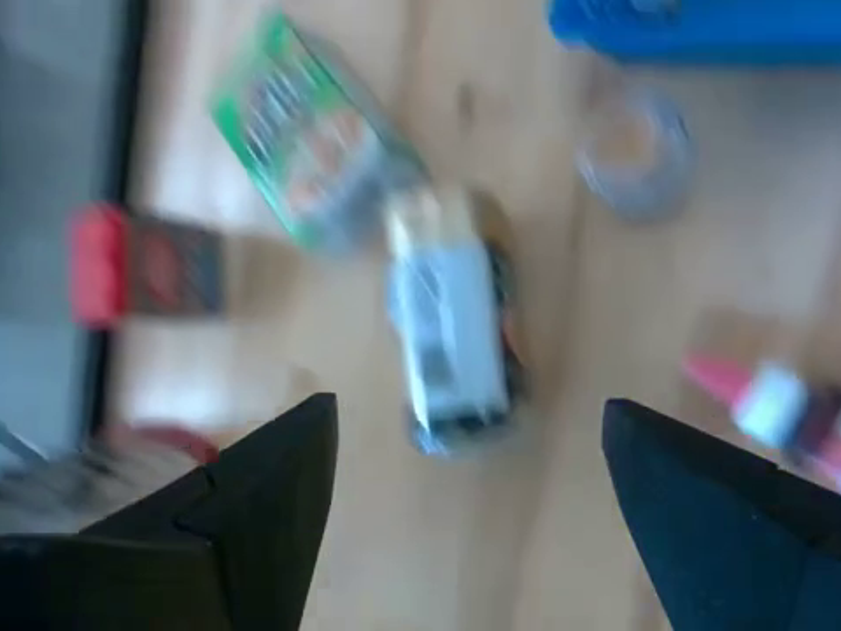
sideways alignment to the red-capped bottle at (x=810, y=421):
0.13 metres to the right
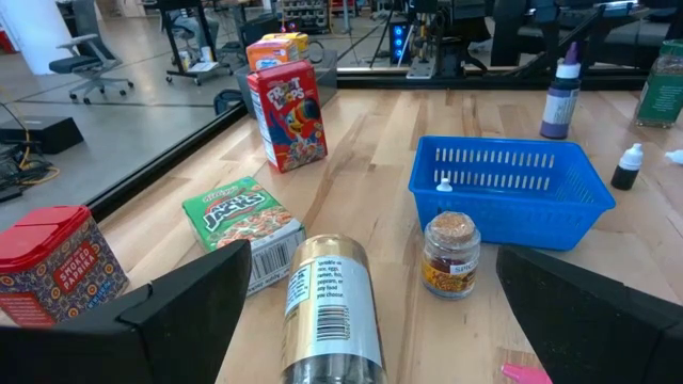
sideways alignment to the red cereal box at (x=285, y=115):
0.09 metres to the left
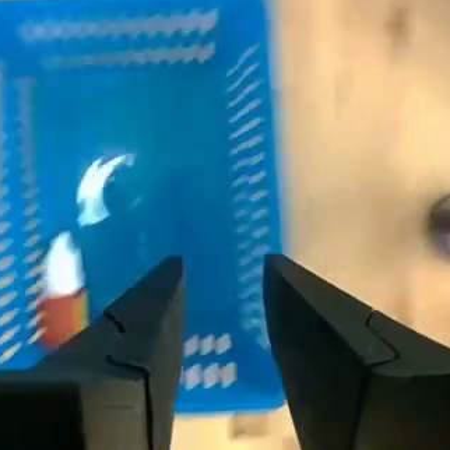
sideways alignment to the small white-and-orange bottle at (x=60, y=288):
0.07 metres to the left
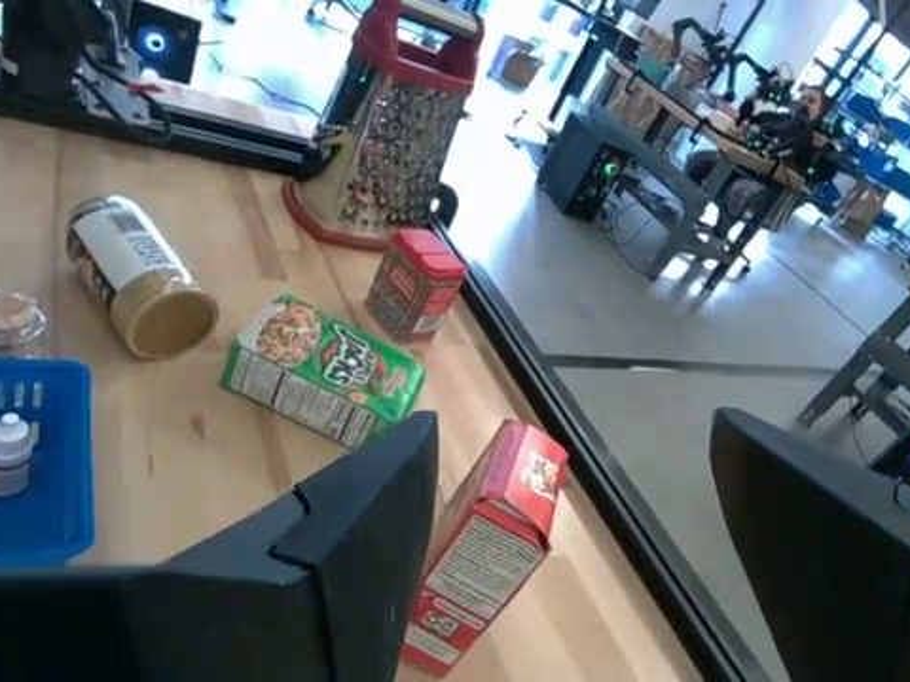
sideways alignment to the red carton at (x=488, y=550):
0.03 metres to the left
